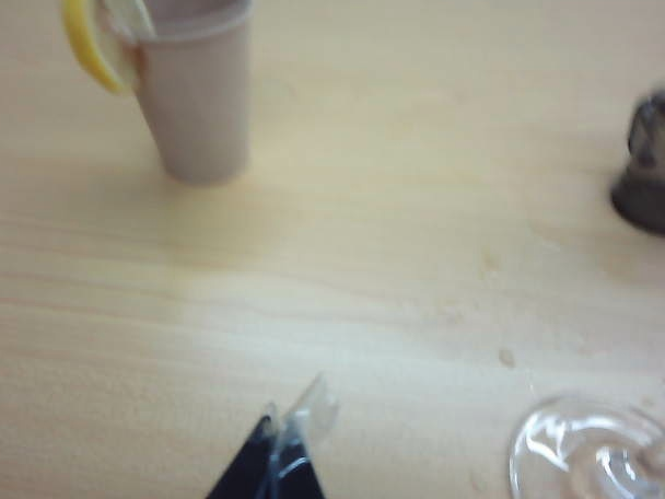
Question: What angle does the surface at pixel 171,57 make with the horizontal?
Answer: 83°.

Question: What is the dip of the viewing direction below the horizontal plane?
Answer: 48°.

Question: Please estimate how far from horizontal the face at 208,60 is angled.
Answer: 84°.

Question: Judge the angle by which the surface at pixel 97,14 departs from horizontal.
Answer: 76°.

